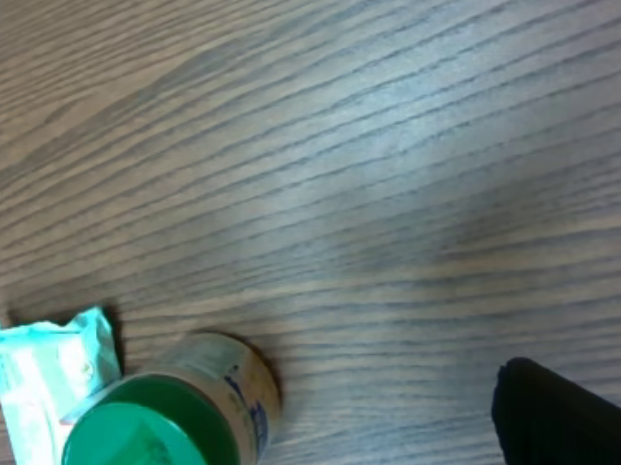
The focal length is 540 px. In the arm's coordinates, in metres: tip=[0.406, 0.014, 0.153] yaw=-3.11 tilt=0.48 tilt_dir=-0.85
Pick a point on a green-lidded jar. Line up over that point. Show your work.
Green-lidded jar: at (180, 427)
Spot straight below the gripper: (352, 241)
Offset right in the picture: about -0.048 m
Offset up in the picture: about -0.056 m
Picture right, in the arm's axes = (cos(yaw), sin(yaw)) = (cos(-3.11), sin(-3.11)) = (-1.000, -0.032)
Picture up, in the arm's axes = (-sin(yaw), cos(yaw)) = (0.032, -1.000)
Move = offset right * picture right + offset up * picture up = -0.048 * (-1.000, -0.032) + (-0.056) * (0.032, -1.000) = (0.046, 0.058) m
Goal = tip + move = (0.406, 0.014) + (0.046, 0.058) = (0.452, 0.072) m
Length of the move = sqrt(0.046^2 + 0.058^2) = 0.074 m
Lined up before the move (within 0.02 m)? 0.074 >= 0.02, so no
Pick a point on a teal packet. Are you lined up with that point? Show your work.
Teal packet: at (53, 361)
Spot straight below the gripper: (352, 241)
Offset right in the picture: about -0.145 m
Offset up in the picture: about -0.066 m
Picture right, in the arm's axes = (cos(yaw), sin(yaw)) = (cos(-3.11), sin(-3.11)) = (-1.000, -0.032)
Picture up, in the arm's axes = (-sin(yaw), cos(yaw)) = (0.032, -1.000)
Move = offset right * picture right + offset up * picture up = -0.145 * (-1.000, -0.032) + (-0.066) * (0.032, -1.000) = (0.143, 0.071) m
Goal = tip + move = (0.406, 0.014) + (0.143, 0.071) = (0.549, 0.085) m
Length of the move = sqrt(0.143^2 + 0.071^2) = 0.160 m
Lined up (within 0.02 m)? 0.160 >= 0.02, so no
